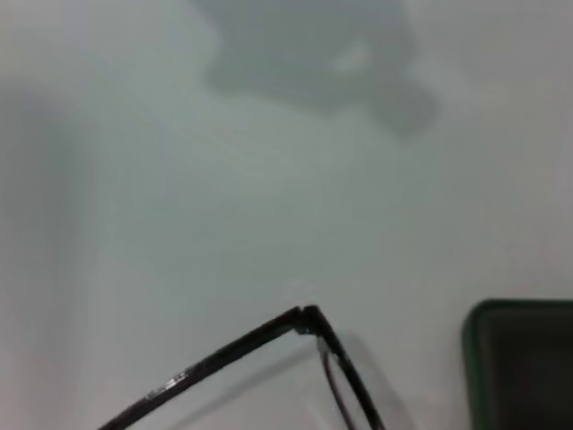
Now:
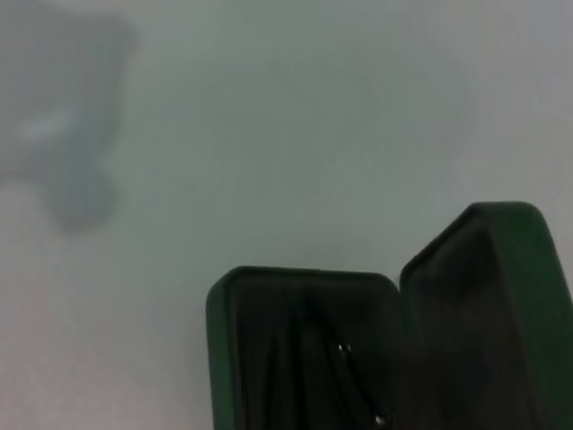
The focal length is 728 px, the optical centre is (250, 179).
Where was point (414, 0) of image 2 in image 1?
out of view
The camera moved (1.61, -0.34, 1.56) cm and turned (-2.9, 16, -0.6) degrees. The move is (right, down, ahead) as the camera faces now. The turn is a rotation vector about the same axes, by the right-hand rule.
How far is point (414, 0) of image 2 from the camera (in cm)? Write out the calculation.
In image 1: out of view, so can't triangulate
Estimated depth ≈ 32.6 cm
